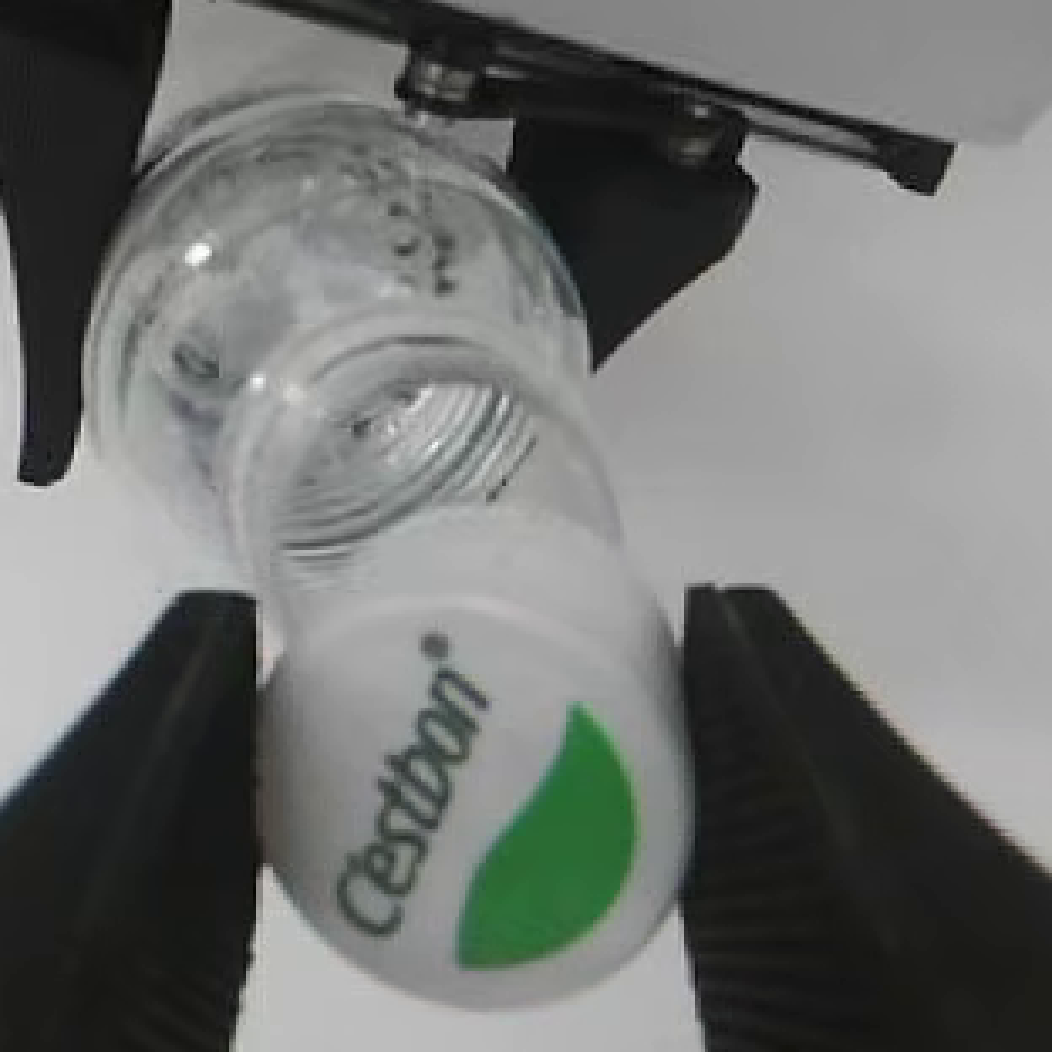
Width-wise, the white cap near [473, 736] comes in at 2.8 cm.
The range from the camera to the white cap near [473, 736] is 10.7 cm.
